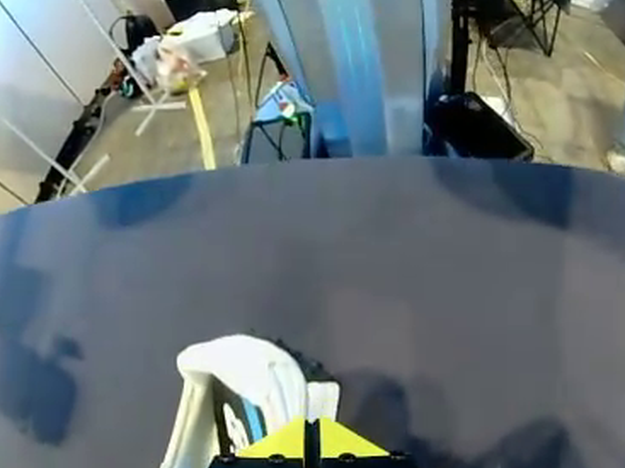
The estimated depth of the shoe at pixel (218, 419) from the camera is 8 inches.
The picture puts the point at (234, 353) at a depth of 7 inches.
The point at (457, 216) has a depth from the camera of 12 inches.
